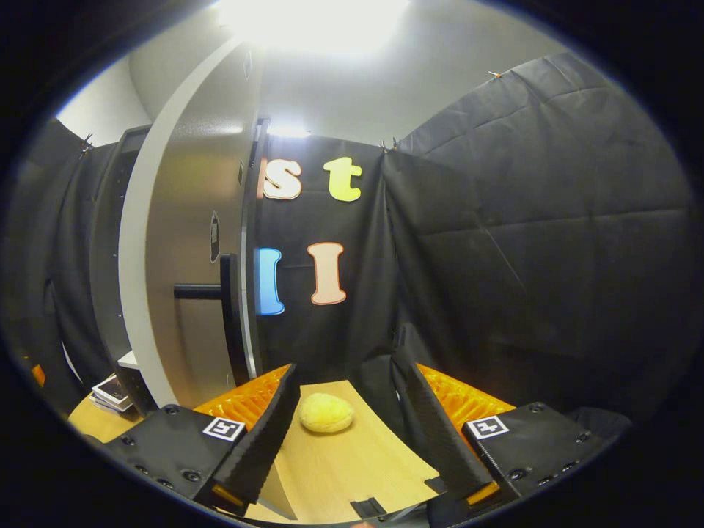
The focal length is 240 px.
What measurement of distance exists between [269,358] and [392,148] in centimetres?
134.3

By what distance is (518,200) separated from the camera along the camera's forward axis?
0.496 metres

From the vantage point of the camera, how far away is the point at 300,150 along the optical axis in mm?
1021

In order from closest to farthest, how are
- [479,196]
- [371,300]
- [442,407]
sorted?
[442,407]
[479,196]
[371,300]

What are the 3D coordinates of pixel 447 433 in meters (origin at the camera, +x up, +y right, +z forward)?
(-0.075, 0.038, 0.063)

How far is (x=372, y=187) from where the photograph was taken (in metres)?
1.188

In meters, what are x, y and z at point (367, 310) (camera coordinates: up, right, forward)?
(-0.251, 0.072, 1.094)

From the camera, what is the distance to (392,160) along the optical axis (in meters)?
1.145

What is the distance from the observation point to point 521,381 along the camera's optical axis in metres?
0.452

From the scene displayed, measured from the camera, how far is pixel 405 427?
2.783 feet

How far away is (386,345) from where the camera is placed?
1.076m

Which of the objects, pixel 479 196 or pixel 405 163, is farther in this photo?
pixel 405 163

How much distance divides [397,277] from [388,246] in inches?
6.99

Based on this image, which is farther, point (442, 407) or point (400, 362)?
point (400, 362)

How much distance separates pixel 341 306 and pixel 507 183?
2.851ft

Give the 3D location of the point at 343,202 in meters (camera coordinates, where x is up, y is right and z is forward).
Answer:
(0.339, -0.041, 1.107)

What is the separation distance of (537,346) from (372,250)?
86.5cm

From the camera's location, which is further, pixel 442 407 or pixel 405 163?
pixel 405 163

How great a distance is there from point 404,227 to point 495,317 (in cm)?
61.8

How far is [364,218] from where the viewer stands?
115.1 centimetres

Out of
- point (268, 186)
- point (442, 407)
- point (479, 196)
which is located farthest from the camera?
point (268, 186)

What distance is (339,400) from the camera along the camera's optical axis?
557 mm

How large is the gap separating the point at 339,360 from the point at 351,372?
0.334ft
